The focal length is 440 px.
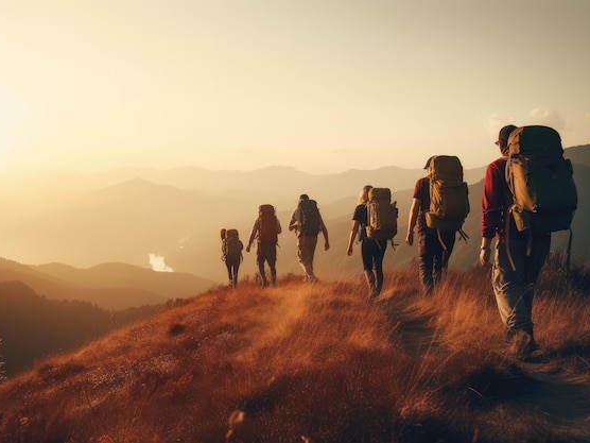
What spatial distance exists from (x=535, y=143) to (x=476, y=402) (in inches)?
106

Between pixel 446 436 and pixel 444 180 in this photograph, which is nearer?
pixel 446 436

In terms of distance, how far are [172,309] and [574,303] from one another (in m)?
14.8

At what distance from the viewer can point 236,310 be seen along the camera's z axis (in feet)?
37.6

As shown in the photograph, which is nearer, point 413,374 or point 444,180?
point 413,374

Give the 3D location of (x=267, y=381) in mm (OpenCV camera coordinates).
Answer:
(-280, 1672, 4542)

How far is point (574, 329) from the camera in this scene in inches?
209

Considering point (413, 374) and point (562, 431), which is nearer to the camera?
point (562, 431)

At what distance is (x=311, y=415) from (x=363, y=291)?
7.10m

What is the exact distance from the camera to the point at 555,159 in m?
4.51

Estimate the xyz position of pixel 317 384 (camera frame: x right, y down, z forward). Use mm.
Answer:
(218, 1541, 4121)

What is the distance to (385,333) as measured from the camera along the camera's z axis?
21.0 ft

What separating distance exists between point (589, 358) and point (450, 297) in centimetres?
347

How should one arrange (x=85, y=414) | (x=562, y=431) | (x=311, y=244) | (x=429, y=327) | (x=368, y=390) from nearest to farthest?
(x=562, y=431), (x=368, y=390), (x=85, y=414), (x=429, y=327), (x=311, y=244)

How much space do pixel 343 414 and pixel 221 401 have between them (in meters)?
1.45

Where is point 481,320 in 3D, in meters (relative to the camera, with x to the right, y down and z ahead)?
(2.75, 1.46, 6.37)

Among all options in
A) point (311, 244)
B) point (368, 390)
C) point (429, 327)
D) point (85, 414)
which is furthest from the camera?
point (311, 244)

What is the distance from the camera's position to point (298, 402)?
389 cm

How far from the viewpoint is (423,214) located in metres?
8.39

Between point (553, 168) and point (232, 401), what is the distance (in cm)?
407

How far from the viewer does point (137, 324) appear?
17.3 meters

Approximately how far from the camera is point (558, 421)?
352cm

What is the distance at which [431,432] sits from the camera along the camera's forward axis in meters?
3.36
